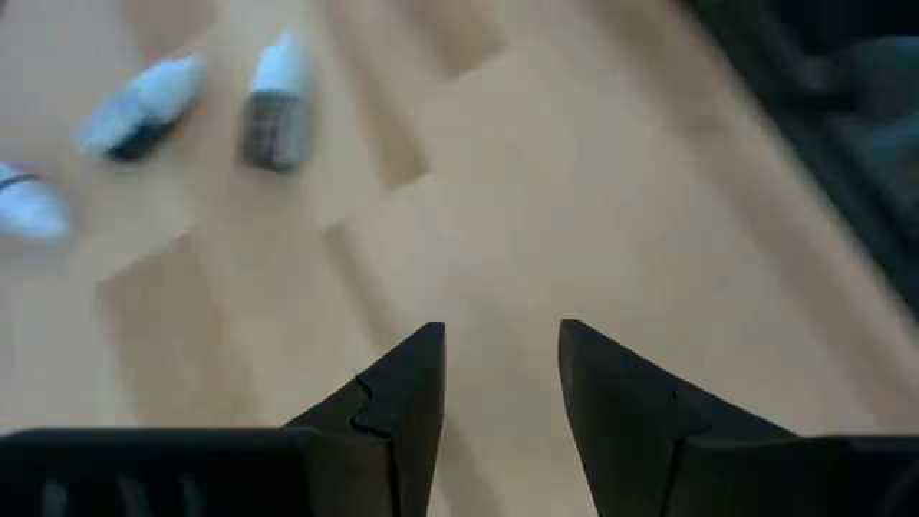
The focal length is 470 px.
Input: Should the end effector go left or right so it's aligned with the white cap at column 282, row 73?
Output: left
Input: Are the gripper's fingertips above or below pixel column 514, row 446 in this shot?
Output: above
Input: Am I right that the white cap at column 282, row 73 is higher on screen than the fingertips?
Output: yes
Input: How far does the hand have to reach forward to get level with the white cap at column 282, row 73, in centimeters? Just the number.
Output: 7.1
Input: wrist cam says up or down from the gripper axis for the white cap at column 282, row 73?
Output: up
